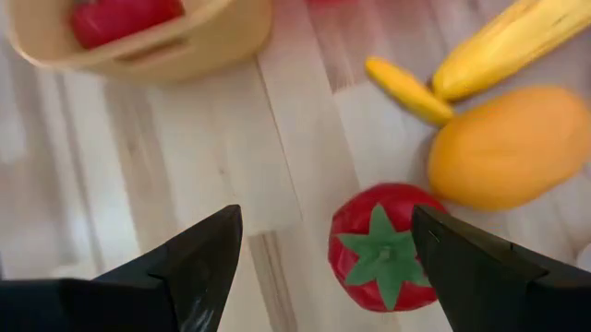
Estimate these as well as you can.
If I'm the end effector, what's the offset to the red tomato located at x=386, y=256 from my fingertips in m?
right: 0.029, down: 0.031, forward: 0.019
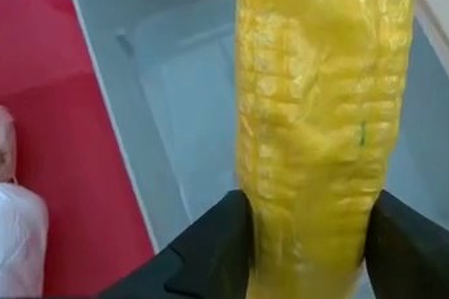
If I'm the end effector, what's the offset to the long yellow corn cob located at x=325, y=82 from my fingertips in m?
right: 0.001, up: 0.036, back: 0.013
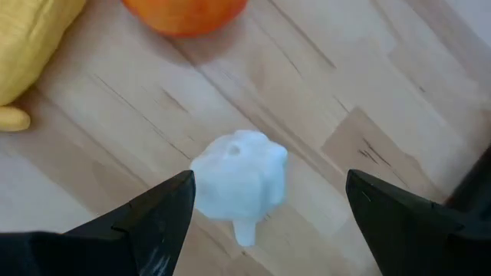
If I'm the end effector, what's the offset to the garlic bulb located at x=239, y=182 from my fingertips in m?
left: 0.015, down: 0.013, forward: 0.022
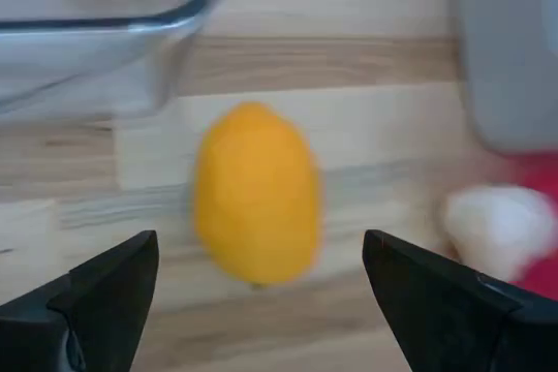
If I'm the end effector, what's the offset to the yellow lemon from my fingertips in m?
left: 0.001, up: 0.012, forward: 0.019
